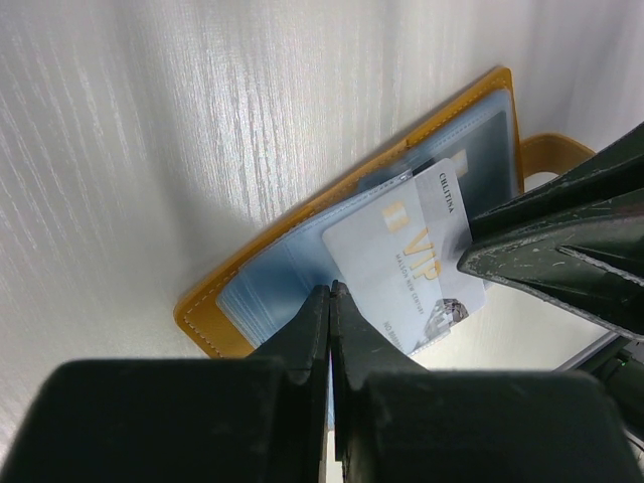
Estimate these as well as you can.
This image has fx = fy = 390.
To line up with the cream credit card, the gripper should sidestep right.
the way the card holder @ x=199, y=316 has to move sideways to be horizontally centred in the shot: right.
